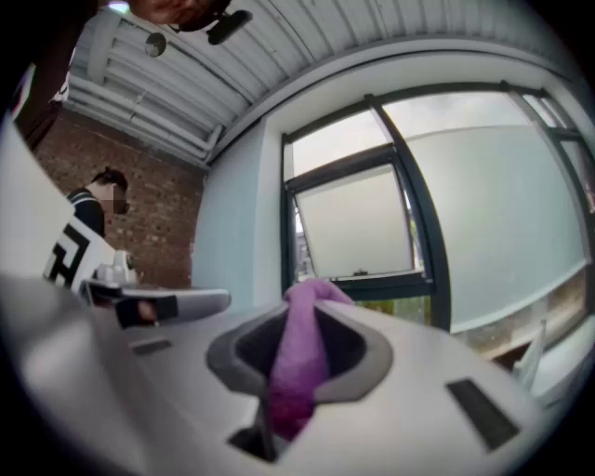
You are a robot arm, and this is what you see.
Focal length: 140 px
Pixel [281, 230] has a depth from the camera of 100.5 centimeters.
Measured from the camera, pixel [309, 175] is 98.8 centimeters away.
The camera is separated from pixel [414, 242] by 79.8 centimeters.
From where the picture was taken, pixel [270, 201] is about 96.2 centimeters away.
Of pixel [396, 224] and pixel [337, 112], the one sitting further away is pixel [337, 112].
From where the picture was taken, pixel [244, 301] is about 73.3 centimeters away.
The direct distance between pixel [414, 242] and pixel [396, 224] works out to 17.4 centimeters.
